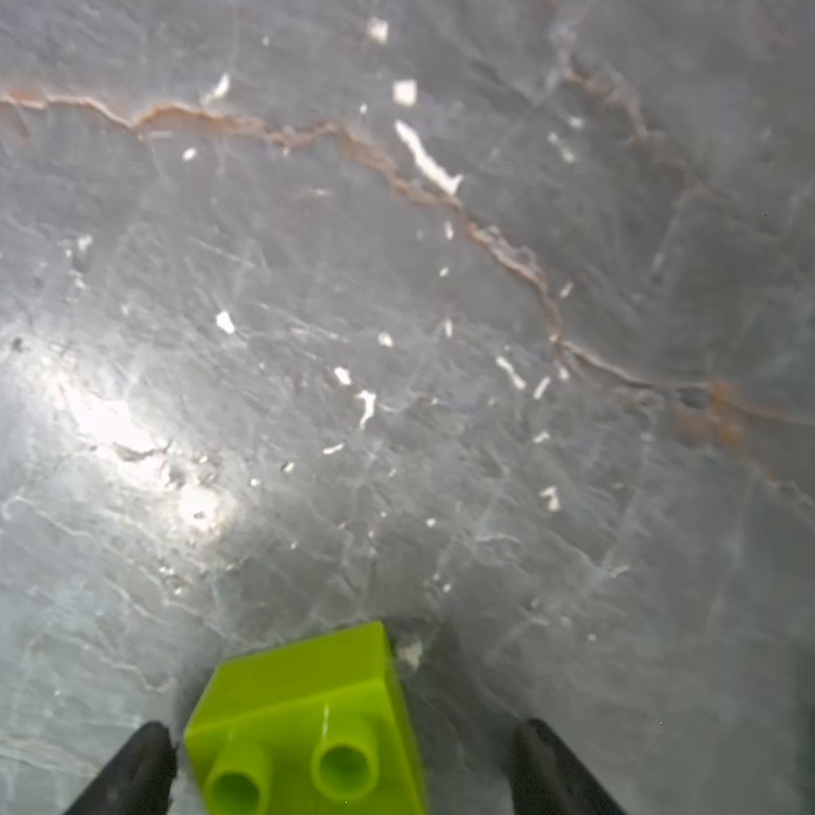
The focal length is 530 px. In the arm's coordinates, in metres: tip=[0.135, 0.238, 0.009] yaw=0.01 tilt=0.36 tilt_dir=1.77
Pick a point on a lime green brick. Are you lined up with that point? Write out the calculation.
Lime green brick: pixel (316, 776)
Spot straight below the gripper: (349, 738)
Gap right in the picture: about -0.004 m
Gap up in the picture: about 0.007 m (measured in the arm's xy plane; from this camera angle, the point appears below the landing spot)
Picture right, in the arm's axes = (cos(yaw), sin(yaw)) = (cos(0.01), sin(0.01)) = (1.000, 0.010)
Picture up, in the arm's axes = (-sin(yaw), cos(yaw)) = (-0.010, 1.000)
Move = gap right * picture right + gap up * picture up = -0.004 * (1.000, 0.010) + 0.007 * (-0.010, 1.000) = (-0.004, 0.007) m
Target = tip + move = (0.135, 0.238) + (-0.004, 0.007) = (0.131, 0.245) m
Distance to move = sqrt((-0.004)^2 + 0.007^2) = 0.008 m
Lined up (within 0.02 m)? 0.008 < 0.02, so yes
